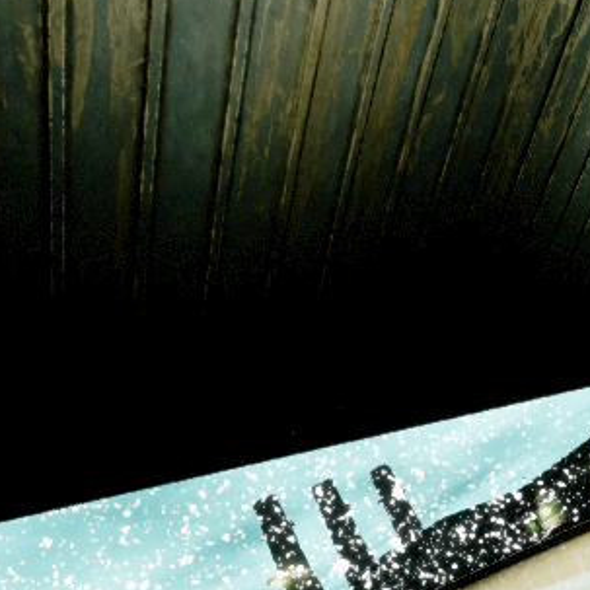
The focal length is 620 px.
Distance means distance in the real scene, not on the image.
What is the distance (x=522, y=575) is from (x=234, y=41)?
3362 mm

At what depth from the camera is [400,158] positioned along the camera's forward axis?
5.03 metres

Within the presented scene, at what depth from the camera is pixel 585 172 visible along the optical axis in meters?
6.23

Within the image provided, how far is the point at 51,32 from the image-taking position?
12.0 ft

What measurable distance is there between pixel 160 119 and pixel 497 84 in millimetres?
2707

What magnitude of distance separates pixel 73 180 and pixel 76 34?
2.42 ft

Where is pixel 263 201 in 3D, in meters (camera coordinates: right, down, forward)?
(-0.15, -0.60, 4.64)

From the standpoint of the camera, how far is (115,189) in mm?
4141

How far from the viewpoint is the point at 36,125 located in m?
3.81

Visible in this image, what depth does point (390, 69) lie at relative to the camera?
4648mm

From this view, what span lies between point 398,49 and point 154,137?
69.9 inches

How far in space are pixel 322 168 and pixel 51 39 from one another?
1762 mm

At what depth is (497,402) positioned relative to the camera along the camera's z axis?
7.49 meters

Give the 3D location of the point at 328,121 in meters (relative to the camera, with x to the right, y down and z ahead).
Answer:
(0.29, -1.14, 4.60)

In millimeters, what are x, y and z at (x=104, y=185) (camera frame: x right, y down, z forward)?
(-1030, -572, 4100)

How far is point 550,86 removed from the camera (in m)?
5.46

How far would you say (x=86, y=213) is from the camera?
412 cm
